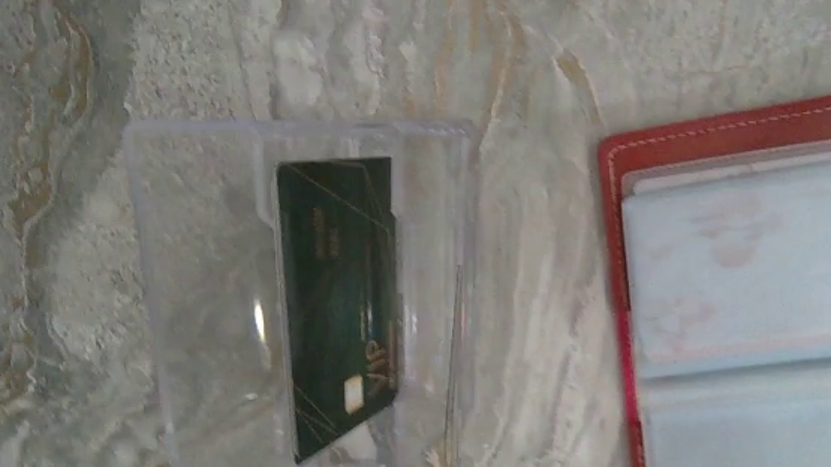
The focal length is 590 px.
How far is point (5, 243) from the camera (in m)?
0.229
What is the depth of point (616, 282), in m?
0.199
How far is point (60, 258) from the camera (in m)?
0.228
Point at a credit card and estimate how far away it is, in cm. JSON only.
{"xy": [333, 201], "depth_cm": 16.7}
